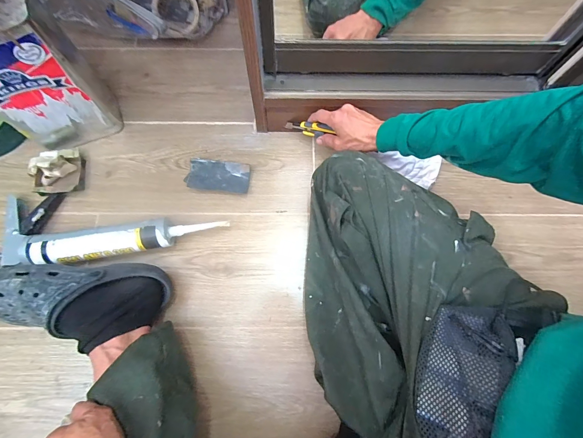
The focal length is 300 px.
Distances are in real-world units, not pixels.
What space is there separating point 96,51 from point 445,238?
798mm

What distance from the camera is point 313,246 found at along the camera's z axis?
49.7 cm

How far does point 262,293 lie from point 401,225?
25.7cm

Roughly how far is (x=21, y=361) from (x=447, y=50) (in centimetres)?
85.3

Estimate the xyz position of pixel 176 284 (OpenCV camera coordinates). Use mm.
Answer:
(-201, 114, 515)

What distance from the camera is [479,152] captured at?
15.17 inches

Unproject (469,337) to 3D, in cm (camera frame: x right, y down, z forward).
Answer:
(19.4, 12.9, 32.4)

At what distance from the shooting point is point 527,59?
1.646 ft

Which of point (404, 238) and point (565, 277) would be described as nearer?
point (404, 238)

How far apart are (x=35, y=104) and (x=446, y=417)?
72.2cm

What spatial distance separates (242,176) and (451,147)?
0.356 m

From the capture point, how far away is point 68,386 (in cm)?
46.5

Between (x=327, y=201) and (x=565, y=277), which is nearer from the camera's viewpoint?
(x=327, y=201)

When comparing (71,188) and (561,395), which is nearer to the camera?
(561,395)

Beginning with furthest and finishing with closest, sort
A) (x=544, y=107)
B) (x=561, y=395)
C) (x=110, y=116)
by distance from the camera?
(x=110, y=116) > (x=544, y=107) > (x=561, y=395)

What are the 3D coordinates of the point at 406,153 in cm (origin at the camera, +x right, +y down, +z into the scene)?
(18.1, -10.3, 46.5)

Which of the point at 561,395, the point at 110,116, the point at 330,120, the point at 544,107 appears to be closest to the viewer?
the point at 561,395

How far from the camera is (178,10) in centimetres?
65.7

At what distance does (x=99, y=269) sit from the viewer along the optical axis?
0.447m

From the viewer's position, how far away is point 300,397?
0.462 meters

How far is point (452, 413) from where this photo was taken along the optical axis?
305 mm

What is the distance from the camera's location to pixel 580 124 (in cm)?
28.7

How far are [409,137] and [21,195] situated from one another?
70.5cm
